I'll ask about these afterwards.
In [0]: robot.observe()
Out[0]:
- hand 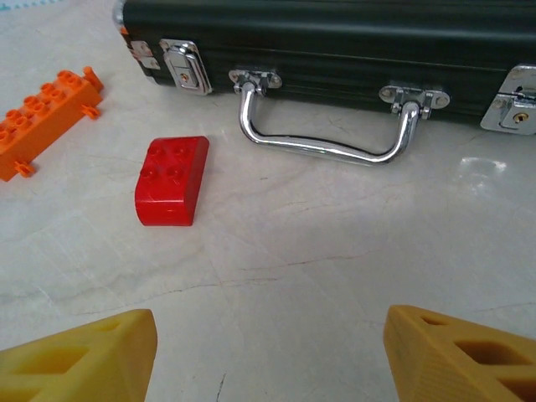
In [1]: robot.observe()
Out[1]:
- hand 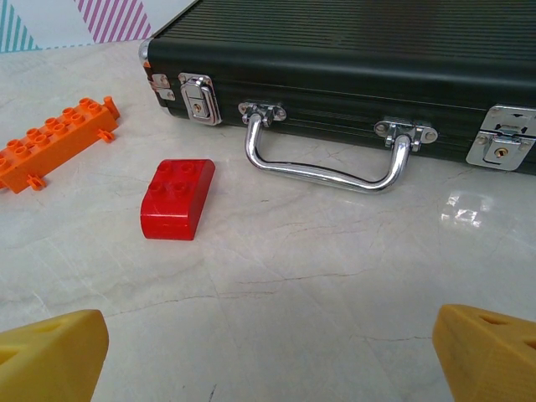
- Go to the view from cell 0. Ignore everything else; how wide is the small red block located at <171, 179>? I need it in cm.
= 3.5
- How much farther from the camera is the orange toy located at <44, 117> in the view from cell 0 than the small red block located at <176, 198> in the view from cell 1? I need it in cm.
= 4.3
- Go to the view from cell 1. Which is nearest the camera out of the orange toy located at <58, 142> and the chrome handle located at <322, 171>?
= chrome handle
